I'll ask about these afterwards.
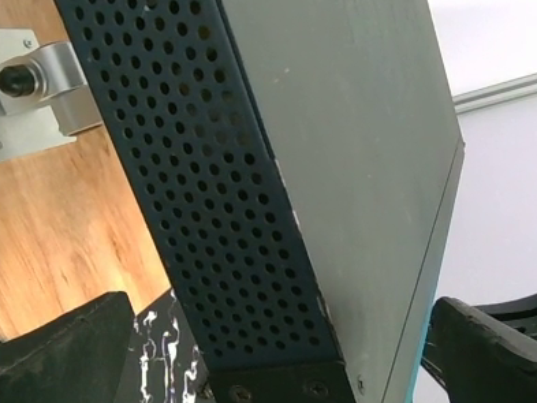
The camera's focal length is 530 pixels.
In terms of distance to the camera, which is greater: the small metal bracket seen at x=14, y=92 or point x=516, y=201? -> point x=516, y=201
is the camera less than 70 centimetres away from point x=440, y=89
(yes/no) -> yes
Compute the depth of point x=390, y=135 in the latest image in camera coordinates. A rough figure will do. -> 24 centimetres
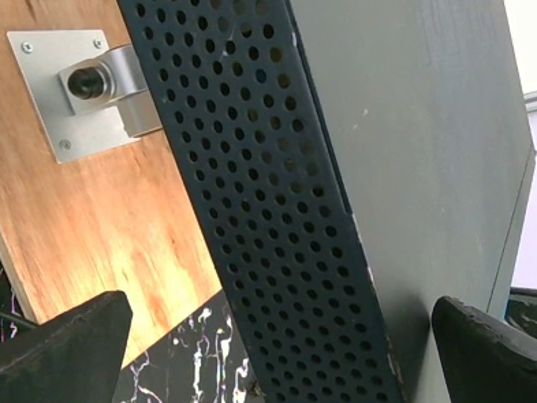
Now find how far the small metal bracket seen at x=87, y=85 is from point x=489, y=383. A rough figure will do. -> 38 centimetres
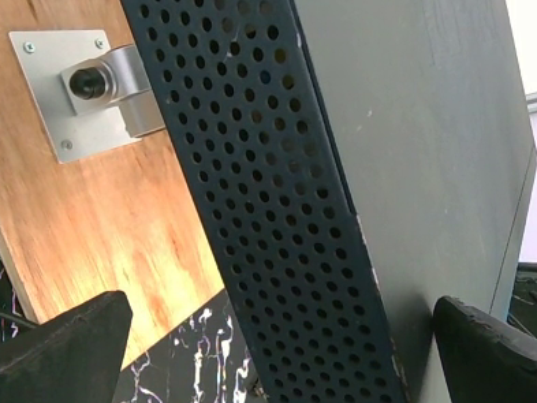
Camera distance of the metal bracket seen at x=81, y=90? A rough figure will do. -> 42 centimetres
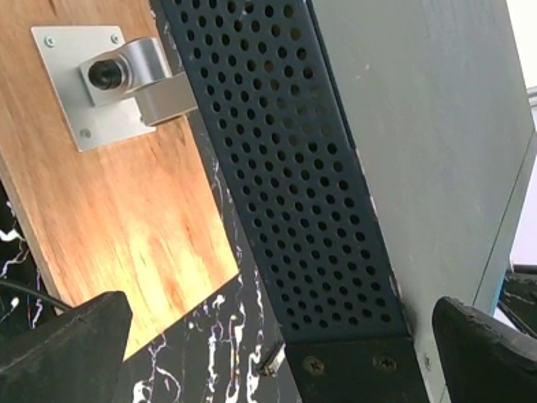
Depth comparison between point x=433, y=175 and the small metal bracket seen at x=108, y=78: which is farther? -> the small metal bracket seen at x=108, y=78
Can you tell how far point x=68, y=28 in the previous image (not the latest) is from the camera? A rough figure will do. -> 45 centimetres
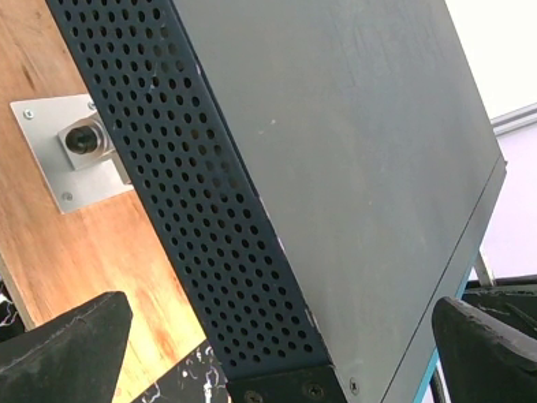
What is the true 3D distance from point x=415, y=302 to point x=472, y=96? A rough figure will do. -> 31 centimetres
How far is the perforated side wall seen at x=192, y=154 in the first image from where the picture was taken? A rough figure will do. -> 13 centimetres
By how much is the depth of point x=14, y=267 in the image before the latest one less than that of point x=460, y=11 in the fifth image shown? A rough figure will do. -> 60 centimetres
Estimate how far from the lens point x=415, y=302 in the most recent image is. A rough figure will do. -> 22 centimetres
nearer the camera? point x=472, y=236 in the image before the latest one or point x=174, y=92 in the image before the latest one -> point x=472, y=236 in the image before the latest one
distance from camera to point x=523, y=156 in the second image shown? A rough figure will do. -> 40 centimetres
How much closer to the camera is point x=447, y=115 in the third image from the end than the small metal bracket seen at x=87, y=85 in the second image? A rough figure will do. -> 21 centimetres
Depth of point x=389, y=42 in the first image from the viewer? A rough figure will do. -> 29 centimetres
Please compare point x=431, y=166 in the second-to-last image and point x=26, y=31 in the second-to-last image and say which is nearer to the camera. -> point x=431, y=166 in the second-to-last image
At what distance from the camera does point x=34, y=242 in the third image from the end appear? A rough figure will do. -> 38 centimetres
